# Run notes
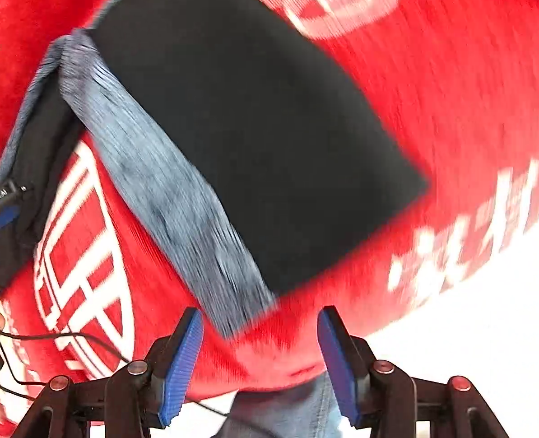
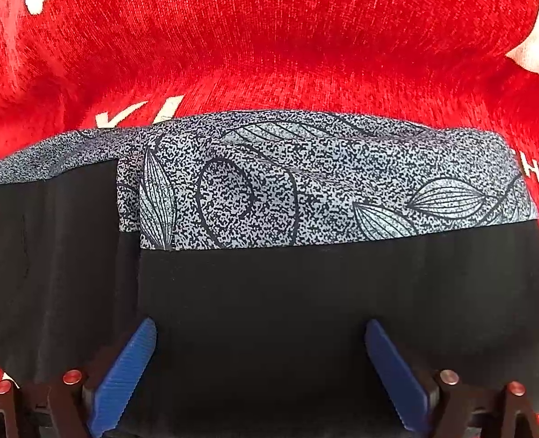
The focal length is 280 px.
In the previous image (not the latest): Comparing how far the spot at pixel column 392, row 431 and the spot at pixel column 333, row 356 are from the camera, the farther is the spot at pixel column 333, row 356.
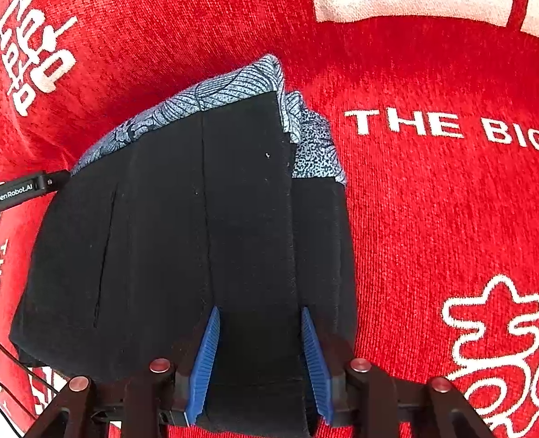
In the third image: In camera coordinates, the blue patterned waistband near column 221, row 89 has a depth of 19.1 cm.
